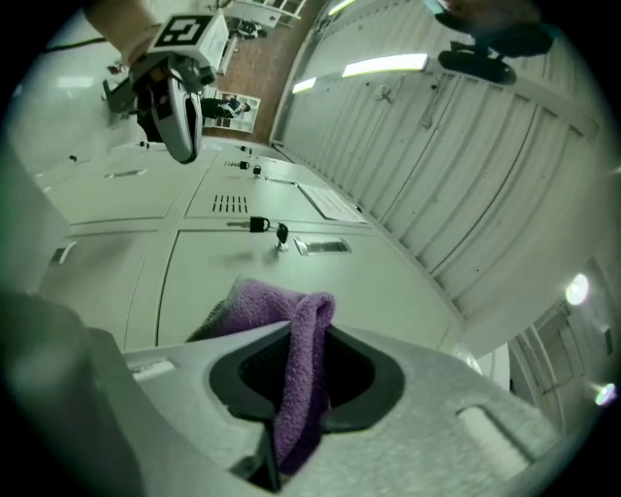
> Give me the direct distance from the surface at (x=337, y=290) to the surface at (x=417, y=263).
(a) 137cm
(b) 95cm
a
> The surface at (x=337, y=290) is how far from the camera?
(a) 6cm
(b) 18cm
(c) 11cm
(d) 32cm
b
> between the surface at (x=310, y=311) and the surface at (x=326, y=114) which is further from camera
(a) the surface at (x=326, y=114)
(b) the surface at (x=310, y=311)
a
